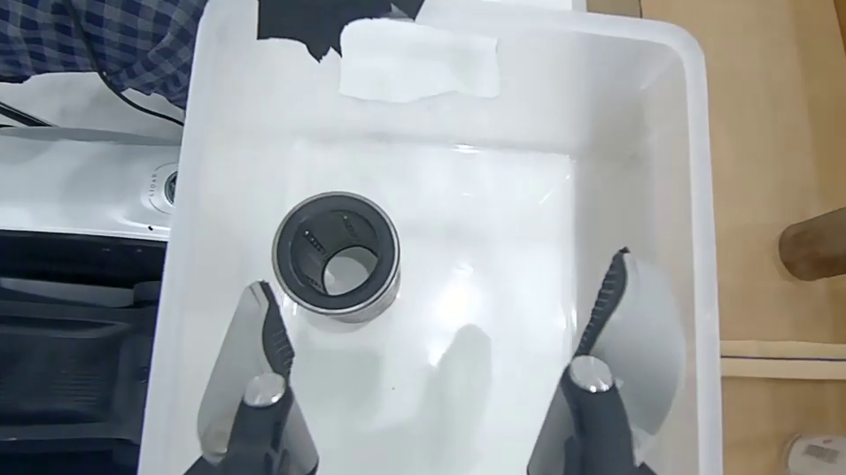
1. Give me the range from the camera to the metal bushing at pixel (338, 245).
20.6 cm.
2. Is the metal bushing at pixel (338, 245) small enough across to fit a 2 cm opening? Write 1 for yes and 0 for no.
0
